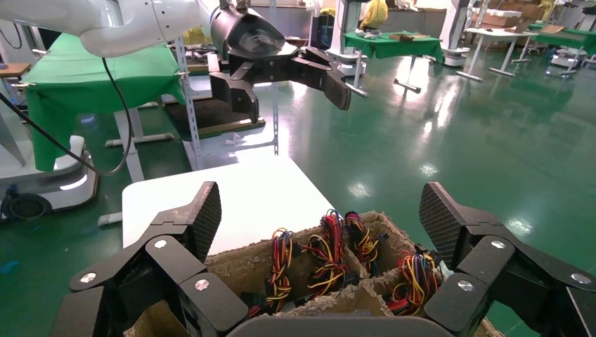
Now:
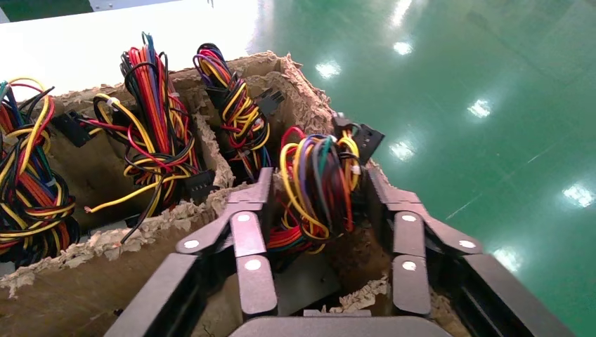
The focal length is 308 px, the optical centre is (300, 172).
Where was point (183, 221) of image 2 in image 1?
[350, 294]
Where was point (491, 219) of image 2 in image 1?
out of view
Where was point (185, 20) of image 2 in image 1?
[279, 171]
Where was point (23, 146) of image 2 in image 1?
[285, 258]
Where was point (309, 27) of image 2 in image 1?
[347, 160]
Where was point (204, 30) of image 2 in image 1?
[293, 178]
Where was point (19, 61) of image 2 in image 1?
[179, 202]
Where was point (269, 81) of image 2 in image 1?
[374, 225]
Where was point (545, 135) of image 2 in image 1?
[580, 251]
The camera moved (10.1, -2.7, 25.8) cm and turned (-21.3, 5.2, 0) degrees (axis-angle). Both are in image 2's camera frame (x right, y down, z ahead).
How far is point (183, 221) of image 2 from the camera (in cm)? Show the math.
In image 1: (350, 294)
Lens distortion: small
Corrected for the turn = (350, 294) rotated by (21.3, -5.2, 0) degrees = (319, 173)
Disparity in x = 319 − 183 = 136 px
Pixels from centre = 319 − 300 = 19 px
Depth = (focal length × move right − pixels from centre × move ahead) ÷ disparity = (308 × 10.1 − 19 × 25.8) ÷ 136 = (3110.8 − 490.2) ÷ 136 = 2620.6 ÷ 136 = 19.3 cm
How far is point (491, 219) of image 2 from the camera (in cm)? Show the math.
In image 1: out of view, so can't triangulate
Depth by eye ≈ 123.8 cm
